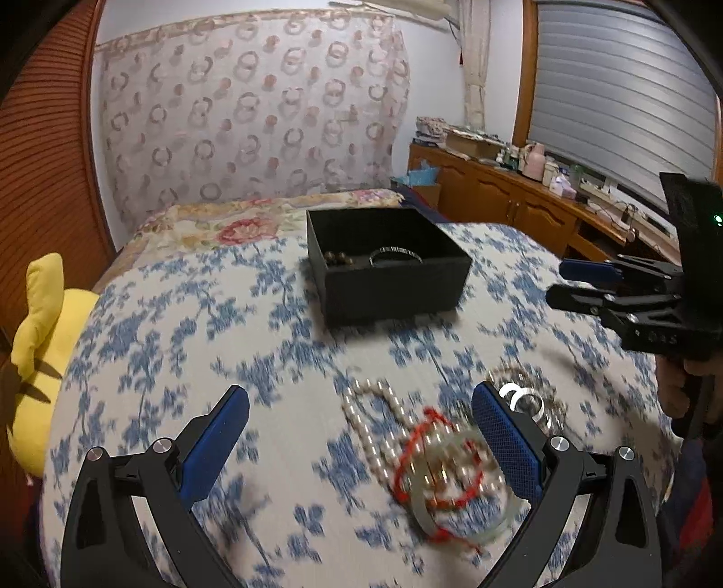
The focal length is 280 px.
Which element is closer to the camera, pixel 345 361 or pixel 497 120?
pixel 345 361

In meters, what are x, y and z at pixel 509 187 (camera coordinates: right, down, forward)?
(0.841, -0.682, 1.317)

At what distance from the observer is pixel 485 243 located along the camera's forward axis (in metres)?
0.394

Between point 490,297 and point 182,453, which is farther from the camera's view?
point 490,297

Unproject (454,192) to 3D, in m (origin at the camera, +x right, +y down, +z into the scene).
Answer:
(0.648, -0.796, 1.735)

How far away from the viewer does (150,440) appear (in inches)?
5.19

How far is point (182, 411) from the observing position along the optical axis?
15.5 centimetres

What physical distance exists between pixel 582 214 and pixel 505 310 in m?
1.196

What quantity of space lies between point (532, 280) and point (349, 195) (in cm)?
121.1

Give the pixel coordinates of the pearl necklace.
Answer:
[384,430]

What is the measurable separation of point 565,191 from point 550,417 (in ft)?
4.937

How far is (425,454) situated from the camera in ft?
0.448

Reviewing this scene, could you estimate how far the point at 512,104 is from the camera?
1.398 m

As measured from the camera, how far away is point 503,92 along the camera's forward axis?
4.616 feet

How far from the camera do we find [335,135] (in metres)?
1.786

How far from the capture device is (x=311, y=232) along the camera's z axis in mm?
254

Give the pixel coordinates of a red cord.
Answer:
[434,457]

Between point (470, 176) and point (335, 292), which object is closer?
point (335, 292)

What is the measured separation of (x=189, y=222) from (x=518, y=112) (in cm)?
217.1
